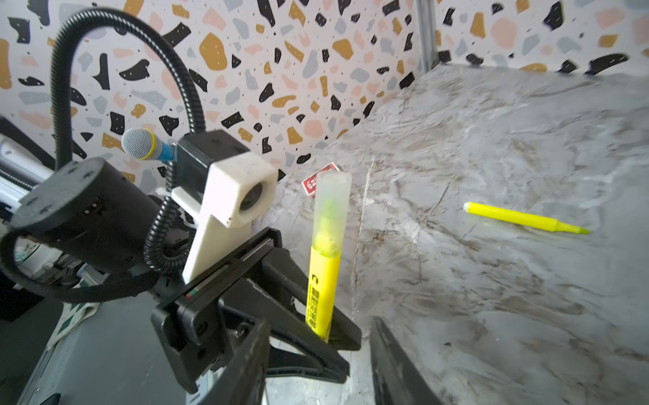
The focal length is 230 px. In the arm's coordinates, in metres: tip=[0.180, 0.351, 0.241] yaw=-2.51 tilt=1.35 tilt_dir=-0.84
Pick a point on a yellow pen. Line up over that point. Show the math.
Yellow pen: pixel (321, 280)
Going straight down, the gripper lands: below the picture
Offset right in the picture ≈ -0.001 m
Offset up in the picture ≈ 0.026 m
Picture right, in the arm's axes = (cos(yaw), sin(yaw)) = (cos(-2.51), sin(-2.51)) = (-0.807, -0.590)
Picture up, in the arm's axes = (-sin(yaw), cos(yaw)) = (0.590, -0.807)
Move = offset right * picture right + offset up * picture up = -0.001 * (-0.807, -0.590) + 0.026 * (0.590, -0.807) = (0.016, -0.020) m
Target = tip + move = (0.180, 0.351) + (0.016, -0.020) = (0.196, 0.331) m
Distance to move = sqrt(0.016^2 + (-0.020)^2) = 0.026 m
Lined up before moving (within 0.02 m)? 0.026 >= 0.02, so no
